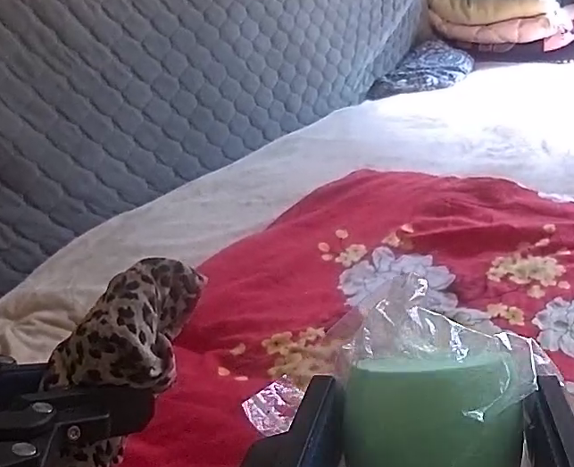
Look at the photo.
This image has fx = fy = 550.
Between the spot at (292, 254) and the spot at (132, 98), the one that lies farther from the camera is the spot at (132, 98).
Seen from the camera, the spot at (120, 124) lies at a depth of 87.0 cm.
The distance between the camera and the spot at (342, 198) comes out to 78.1 cm.
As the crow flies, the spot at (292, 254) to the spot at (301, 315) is 12.4 cm.
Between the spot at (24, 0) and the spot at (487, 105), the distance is 104.4 cm.
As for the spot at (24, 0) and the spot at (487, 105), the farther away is the spot at (487, 105).
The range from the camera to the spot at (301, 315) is 56.8 cm.
